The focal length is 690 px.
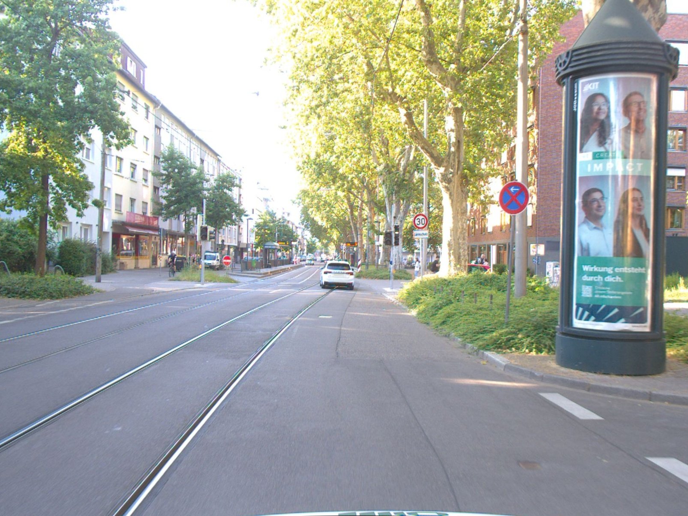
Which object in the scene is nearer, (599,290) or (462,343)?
(599,290)

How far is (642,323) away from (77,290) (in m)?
21.9

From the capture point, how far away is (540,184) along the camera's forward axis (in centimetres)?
5482

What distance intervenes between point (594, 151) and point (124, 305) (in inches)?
634

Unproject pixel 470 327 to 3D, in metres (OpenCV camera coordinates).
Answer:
(2.48, 1.28, 13.54)

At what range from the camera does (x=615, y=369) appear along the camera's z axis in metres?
9.46

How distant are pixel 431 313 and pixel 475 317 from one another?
4.77 metres

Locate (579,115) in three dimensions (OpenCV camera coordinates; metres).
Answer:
(3.34, -1.93, 9.77)

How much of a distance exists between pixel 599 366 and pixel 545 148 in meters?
48.0

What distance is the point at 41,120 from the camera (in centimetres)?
2440

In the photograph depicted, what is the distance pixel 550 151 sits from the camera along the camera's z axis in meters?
54.8

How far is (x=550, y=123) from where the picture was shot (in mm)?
54791

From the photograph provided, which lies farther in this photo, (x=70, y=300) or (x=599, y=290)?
(x=70, y=300)

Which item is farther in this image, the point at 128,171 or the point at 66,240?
the point at 128,171

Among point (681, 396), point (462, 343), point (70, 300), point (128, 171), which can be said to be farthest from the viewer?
point (128, 171)

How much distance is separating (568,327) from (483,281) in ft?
42.4

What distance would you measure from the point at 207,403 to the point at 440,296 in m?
13.4

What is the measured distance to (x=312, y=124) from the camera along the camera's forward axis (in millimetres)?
28628

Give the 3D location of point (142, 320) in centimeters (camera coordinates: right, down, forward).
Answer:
(-472, 140, 1637)

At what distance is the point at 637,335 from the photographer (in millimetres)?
9420

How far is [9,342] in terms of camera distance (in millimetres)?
11854

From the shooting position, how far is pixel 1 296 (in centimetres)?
2422

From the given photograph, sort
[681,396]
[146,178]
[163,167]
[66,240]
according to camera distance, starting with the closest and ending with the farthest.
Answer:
[681,396] → [66,240] → [146,178] → [163,167]
